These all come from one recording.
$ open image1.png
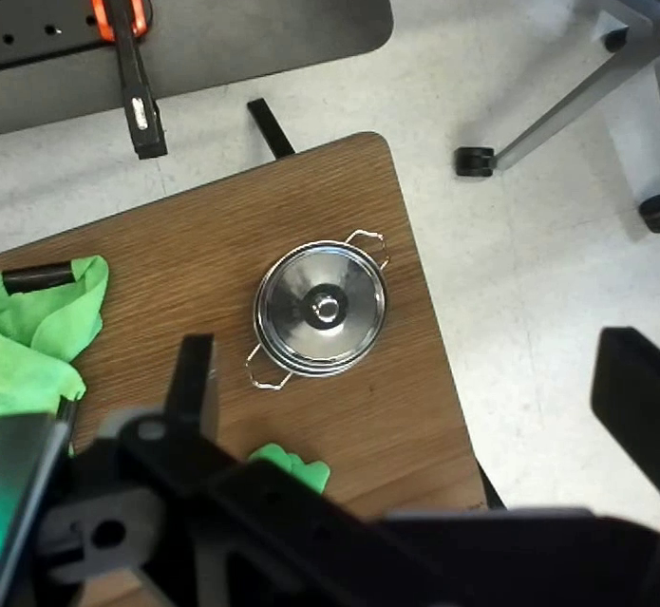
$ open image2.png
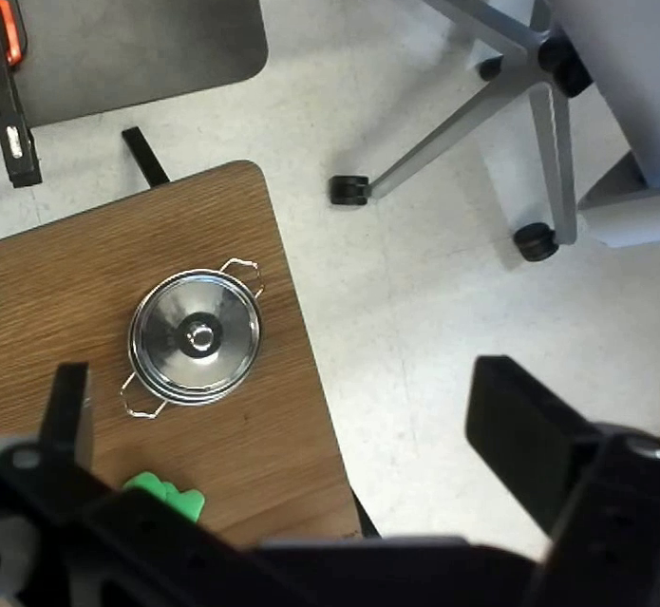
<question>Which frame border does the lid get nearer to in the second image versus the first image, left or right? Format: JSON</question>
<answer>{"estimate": "left"}</answer>
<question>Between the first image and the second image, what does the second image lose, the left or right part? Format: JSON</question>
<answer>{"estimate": "left"}</answer>
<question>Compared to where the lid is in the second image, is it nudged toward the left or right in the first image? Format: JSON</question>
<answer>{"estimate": "right"}</answer>
